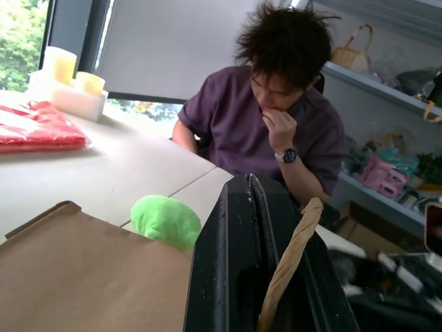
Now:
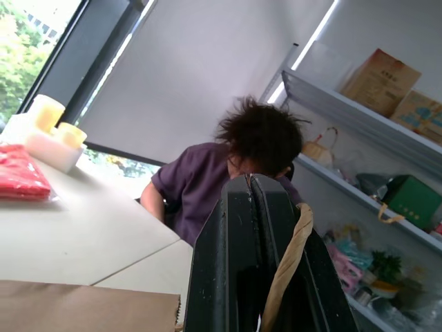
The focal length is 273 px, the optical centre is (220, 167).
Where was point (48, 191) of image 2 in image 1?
[83, 139]
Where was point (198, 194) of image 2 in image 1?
[226, 123]
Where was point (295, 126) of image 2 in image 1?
[321, 26]
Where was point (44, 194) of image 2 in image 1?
[80, 142]
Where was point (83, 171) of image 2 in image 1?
[111, 117]
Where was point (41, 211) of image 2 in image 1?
[81, 157]
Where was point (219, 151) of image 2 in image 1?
[240, 74]
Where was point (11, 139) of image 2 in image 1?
[36, 97]
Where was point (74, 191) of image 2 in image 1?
[107, 136]
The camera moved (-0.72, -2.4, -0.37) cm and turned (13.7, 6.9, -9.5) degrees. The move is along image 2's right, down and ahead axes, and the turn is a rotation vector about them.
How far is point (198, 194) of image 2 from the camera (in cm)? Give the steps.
In image 1: (226, 123)
Lens distortion: small
Without the rotation = (226, 123) rotated by (-13.7, -6.9, 9.5) degrees = (195, 187)
Disparity in y = 187 - 194 = -7 px, too small to triangulate
Depth by eye ≈ 93.0 cm
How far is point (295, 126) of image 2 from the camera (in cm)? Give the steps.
In image 1: (321, 26)
Lens distortion: small
Without the rotation = (321, 26) rotated by (-13.7, -6.9, 9.5) degrees = (293, 118)
Disparity in y = 118 - 126 = -8 px, too small to triangulate
Depth by eye ≈ 76.4 cm
